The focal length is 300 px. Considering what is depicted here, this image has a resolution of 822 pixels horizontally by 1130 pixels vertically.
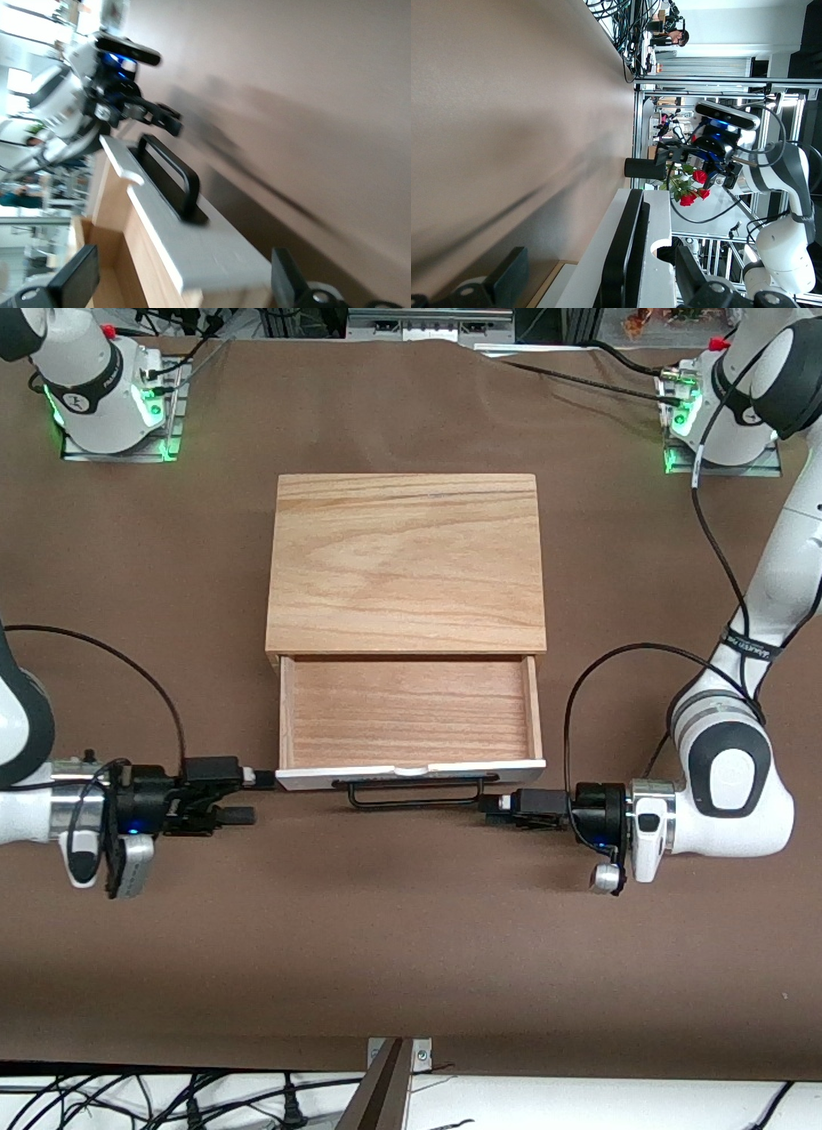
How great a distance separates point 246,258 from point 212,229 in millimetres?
39

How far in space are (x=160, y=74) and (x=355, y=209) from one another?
24.64 inches

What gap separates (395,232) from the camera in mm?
253

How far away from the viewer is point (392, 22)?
0.270 meters

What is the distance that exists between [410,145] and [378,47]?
0.334 ft

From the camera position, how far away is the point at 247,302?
20.7 centimetres

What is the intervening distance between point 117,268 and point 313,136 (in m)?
0.368

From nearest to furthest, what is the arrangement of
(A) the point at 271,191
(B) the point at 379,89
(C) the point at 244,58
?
(B) the point at 379,89 < (A) the point at 271,191 < (C) the point at 244,58

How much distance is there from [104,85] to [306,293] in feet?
1.290

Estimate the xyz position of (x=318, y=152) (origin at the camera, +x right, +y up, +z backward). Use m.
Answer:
(0.127, 0.001, -0.330)

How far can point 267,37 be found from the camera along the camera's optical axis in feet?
1.385

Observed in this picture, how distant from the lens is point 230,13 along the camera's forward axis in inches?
20.36

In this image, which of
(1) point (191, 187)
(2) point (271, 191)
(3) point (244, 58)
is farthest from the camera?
(3) point (244, 58)

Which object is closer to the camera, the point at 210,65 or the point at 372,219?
the point at 372,219

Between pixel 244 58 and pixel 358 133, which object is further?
pixel 244 58

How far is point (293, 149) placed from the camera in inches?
14.17

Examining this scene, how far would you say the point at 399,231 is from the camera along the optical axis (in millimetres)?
250

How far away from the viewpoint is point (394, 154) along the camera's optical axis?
259 mm

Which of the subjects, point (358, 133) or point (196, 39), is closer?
point (358, 133)

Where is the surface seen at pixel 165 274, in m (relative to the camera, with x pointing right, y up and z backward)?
(-0.047, -0.143, -0.353)

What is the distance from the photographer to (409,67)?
0.255 m

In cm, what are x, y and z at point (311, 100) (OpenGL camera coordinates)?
(12.5, 6.3, -34.4)

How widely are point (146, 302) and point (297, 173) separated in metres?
0.256
